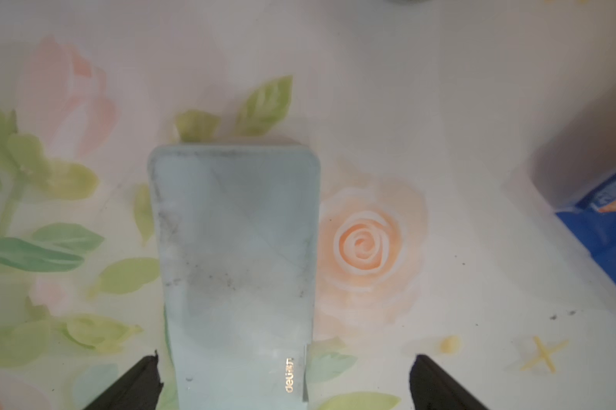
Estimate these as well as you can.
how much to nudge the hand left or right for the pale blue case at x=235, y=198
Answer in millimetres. left 20 millimetres
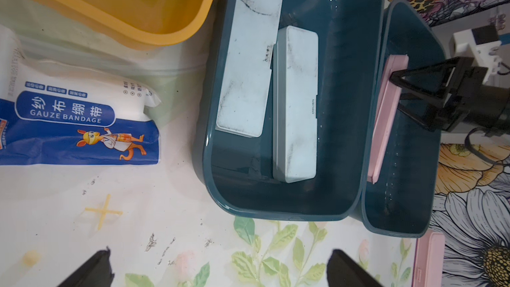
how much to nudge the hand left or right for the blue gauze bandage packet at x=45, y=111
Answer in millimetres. left 130 millimetres
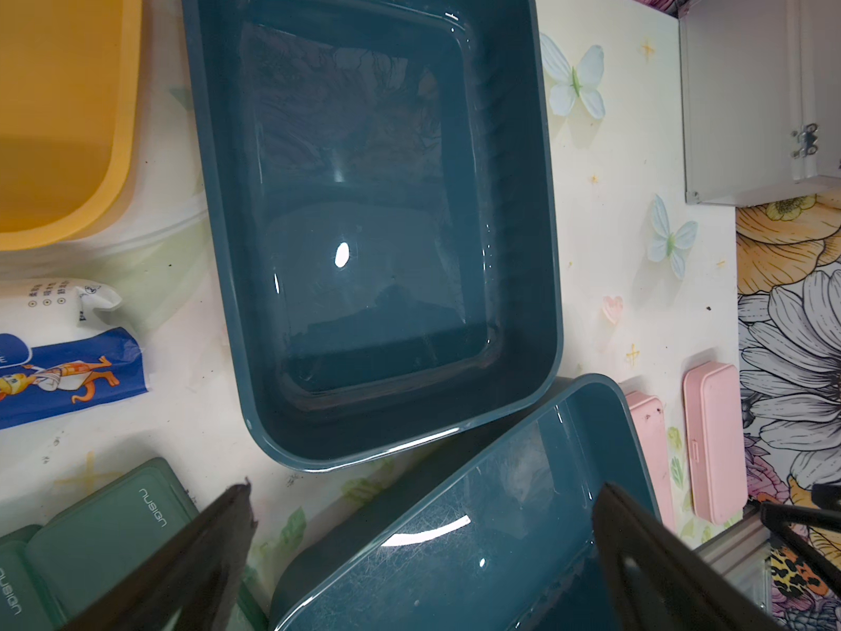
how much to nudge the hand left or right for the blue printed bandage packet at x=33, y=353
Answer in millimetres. left 213 millimetres
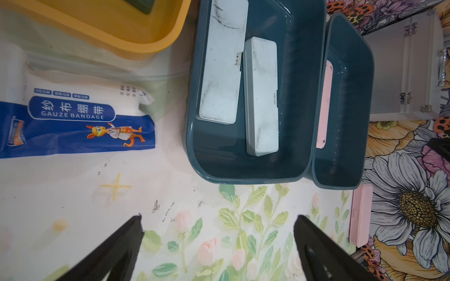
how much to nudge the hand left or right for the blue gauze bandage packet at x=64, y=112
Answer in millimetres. left 146 millimetres
